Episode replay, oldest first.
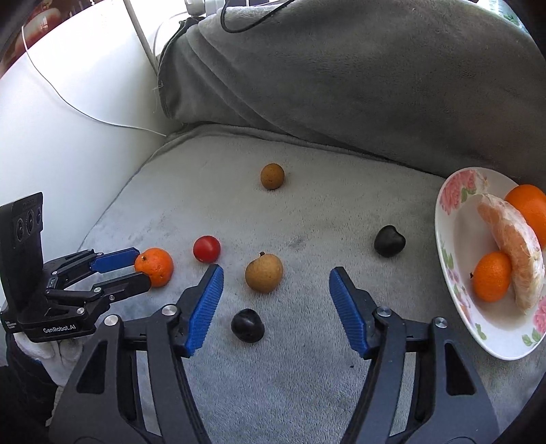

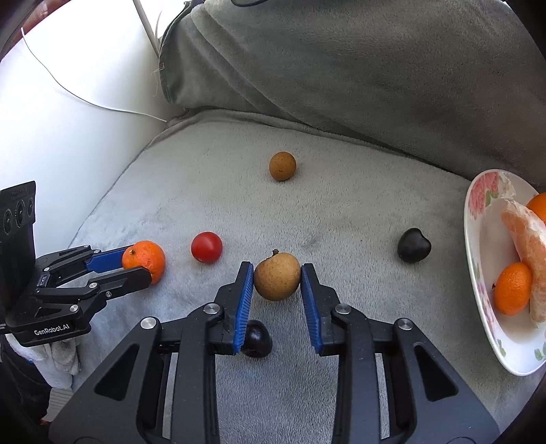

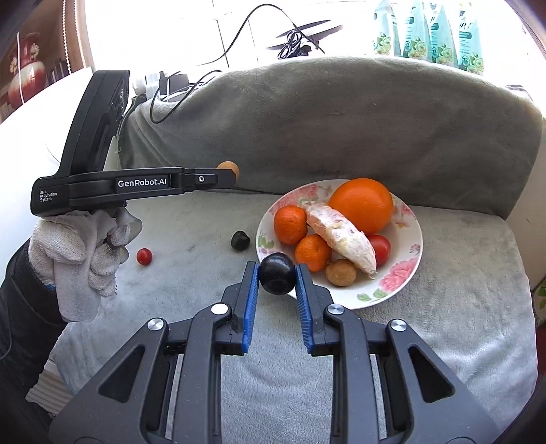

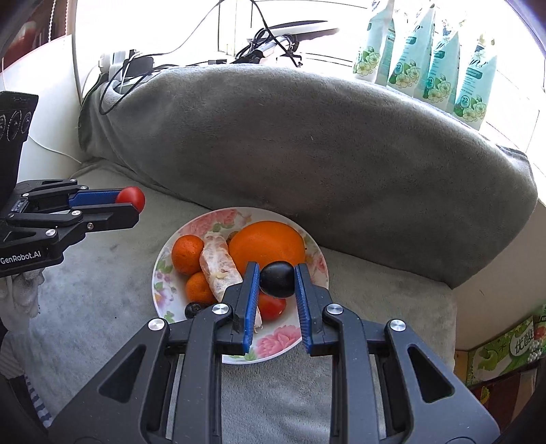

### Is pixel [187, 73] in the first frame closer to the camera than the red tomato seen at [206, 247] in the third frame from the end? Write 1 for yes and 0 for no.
0

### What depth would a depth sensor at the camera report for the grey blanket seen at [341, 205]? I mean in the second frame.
0.164 m.

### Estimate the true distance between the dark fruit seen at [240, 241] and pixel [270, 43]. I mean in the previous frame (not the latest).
0.502 m.

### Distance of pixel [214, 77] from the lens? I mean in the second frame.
0.246 m.

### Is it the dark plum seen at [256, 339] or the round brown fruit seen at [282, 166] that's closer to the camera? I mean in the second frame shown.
The dark plum.

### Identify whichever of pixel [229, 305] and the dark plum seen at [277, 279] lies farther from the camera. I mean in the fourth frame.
The dark plum seen at [277, 279].

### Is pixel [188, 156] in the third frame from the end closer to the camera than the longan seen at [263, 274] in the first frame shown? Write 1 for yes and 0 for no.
0

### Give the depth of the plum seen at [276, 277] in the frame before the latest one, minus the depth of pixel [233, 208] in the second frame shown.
-0.081 m.

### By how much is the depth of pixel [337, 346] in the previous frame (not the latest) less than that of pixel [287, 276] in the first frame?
0.095 m.

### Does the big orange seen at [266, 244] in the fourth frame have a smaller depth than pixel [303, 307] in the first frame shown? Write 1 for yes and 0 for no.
0

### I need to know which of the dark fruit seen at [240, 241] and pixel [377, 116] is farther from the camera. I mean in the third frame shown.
The dark fruit seen at [240, 241].

